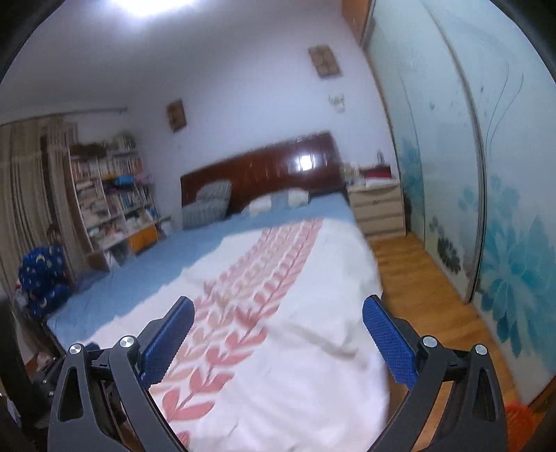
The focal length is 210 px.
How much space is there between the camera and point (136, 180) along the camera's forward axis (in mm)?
2290

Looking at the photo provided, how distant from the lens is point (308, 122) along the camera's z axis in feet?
6.386

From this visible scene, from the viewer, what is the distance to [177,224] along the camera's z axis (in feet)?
8.703

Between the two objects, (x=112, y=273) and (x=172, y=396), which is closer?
(x=172, y=396)

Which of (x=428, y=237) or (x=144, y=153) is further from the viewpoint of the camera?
(x=144, y=153)

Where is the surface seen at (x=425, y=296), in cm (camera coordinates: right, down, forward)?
(85.4, 33.6, 98.3)

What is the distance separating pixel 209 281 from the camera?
0.781 m

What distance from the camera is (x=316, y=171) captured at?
77.16 inches

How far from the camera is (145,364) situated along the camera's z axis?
6.0cm

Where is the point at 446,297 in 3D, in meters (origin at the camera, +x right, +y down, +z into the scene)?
(0.955, 0.340, 0.895)

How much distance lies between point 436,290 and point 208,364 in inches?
49.59

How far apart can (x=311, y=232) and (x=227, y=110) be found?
1.938 metres

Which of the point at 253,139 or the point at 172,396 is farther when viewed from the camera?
the point at 253,139

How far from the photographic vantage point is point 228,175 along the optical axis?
2.212 metres

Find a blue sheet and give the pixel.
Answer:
(166, 257)

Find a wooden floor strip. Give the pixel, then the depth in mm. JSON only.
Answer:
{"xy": [417, 278], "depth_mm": 1160}

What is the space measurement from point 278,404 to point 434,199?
57.51 inches

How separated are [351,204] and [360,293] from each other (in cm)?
143.5

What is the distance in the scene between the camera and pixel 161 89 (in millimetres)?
2091

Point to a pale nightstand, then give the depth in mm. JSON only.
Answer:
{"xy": [378, 205], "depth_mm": 1710}
